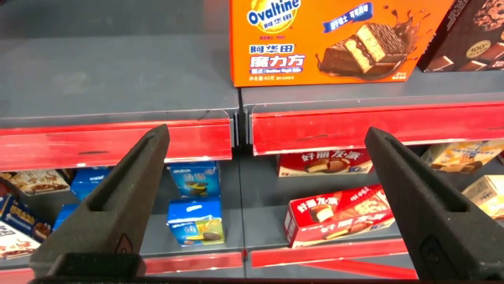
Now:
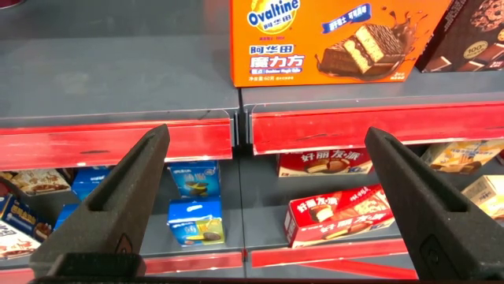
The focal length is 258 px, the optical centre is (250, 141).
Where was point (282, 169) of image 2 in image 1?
[282, 168]
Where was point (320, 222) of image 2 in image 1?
[321, 222]
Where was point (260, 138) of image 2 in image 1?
[260, 138]
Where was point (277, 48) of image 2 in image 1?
[277, 47]
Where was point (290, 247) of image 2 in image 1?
[290, 247]
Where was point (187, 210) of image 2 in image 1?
[187, 210]
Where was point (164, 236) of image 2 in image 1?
[164, 236]
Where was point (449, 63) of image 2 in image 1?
[451, 63]
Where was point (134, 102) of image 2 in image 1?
[132, 103]
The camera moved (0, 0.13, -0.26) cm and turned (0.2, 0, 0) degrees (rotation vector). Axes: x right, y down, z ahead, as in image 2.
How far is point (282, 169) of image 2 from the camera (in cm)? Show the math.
Same point in image 1: (282, 168)
Lens distortion: small
Without the rotation = (282, 168) rotated by (-0.2, 0, 0) degrees = (282, 169)
Shift in x = 282 - 282 = 0 px, too small to triangulate
Depth ≈ 64.2 cm
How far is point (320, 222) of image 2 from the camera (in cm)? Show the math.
Same point in image 1: (321, 222)
Lens distortion: small
Without the rotation = (321, 222) rotated by (-0.2, 0, 0) degrees = (321, 223)
Shift in x = 321 - 320 = 1 px, too small to triangulate
Depth ≈ 48.2 cm
